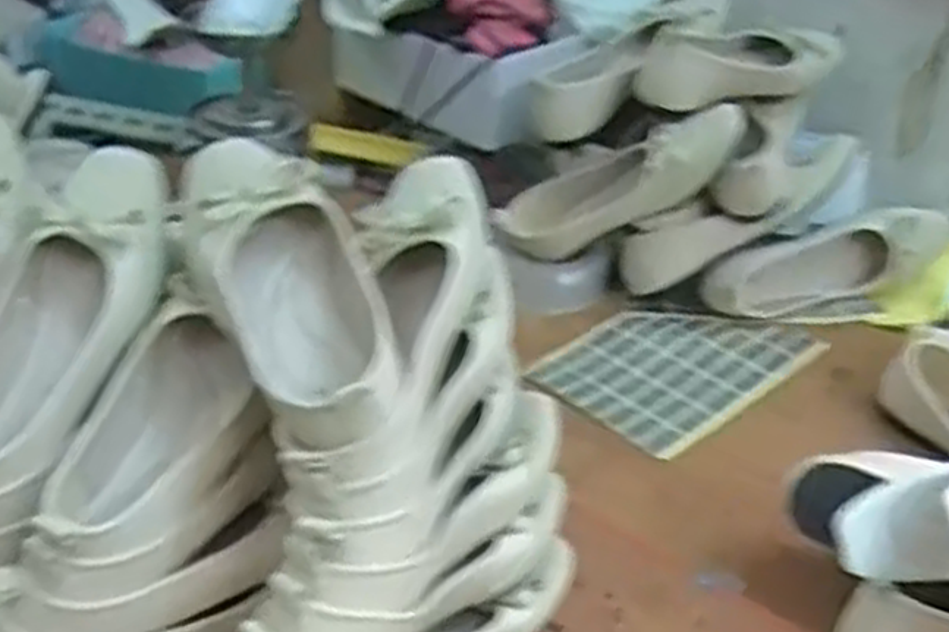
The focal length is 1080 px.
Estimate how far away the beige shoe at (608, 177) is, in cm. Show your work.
Edge pixels: (503, 242), (747, 125)
Actual size parallel to the image plane ≈ 26.0 cm
Size in the image = √((747 − 503)² + (242 − 125)²) = 271 px
Distance = focal length × actual size / size in the image = 1080 × 26.0 / 271 = 103.6 cm
